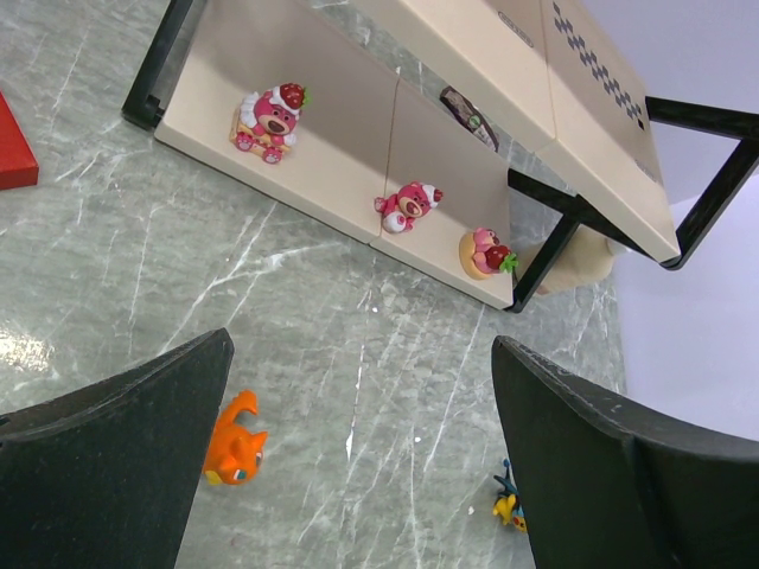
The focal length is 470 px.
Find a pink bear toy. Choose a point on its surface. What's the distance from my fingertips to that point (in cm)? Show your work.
Where the fingertips would meet: pixel (359, 342), depth ≈ 14.9 cm
Pink bear toy: pixel (418, 198), depth ≈ 46.7 cm
Forward = object depth − fingertip depth = 46.7 − 14.9 = 31.8 cm
Right of the fingertips ≈ 4.6 cm
Down from the fingertips ≈ -10.7 cm
Distance = √(forward² + right² + down²) = √(31.8² + 4.6² + (-10.7)²) = 33.9 cm
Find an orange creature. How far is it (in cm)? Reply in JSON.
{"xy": [235, 449], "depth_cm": 30.6}
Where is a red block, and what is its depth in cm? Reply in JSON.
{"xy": [19, 171], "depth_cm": 30.0}
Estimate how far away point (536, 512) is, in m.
0.106
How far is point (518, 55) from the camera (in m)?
0.347
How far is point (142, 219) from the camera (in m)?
0.365
